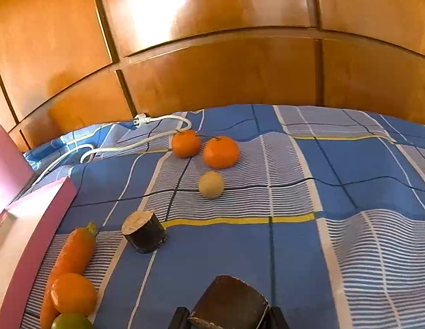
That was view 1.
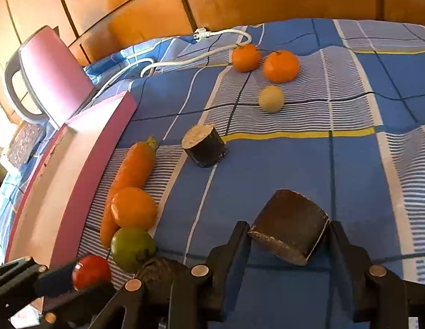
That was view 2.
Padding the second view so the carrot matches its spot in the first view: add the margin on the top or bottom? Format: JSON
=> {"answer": "top"}
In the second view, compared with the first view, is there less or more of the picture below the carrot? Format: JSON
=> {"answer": "more"}
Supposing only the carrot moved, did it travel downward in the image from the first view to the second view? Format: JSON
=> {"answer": "no"}
